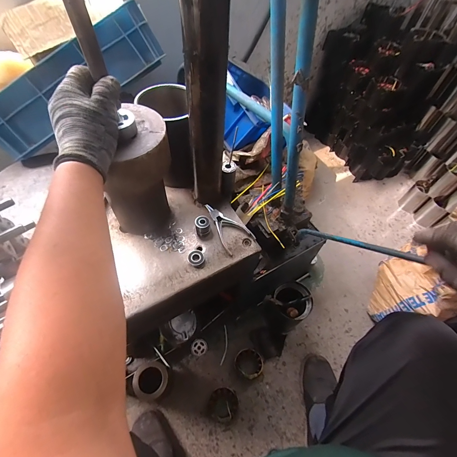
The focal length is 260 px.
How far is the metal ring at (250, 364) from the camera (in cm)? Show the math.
Edges: (249, 348), (249, 380)
Actual span parallel to the image plane ≈ 9.9 cm
Span in pixels = 380 − 348 = 32 px
Distance from the camera = focal length × actual span / span in pixels = 260 × 9.9 / 32 = 80.4 cm
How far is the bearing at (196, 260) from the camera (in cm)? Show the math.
Edges: (196, 249), (196, 268)
Actual span parallel to the image plane ≈ 3.7 cm
Span in pixels = 268 − 249 = 19 px
Distance from the camera = focal length × actual span / span in pixels = 260 × 3.7 / 19 = 50.6 cm
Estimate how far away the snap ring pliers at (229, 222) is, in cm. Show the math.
Edges: (204, 206), (255, 240)
Actual span parallel to the image plane ≈ 13.7 cm
Span in pixels = √((255 − 204)² + (240 − 206)²) = 61 px
Distance from the camera = focal length × actual span / span in pixels = 260 × 13.7 / 61 = 58.4 cm
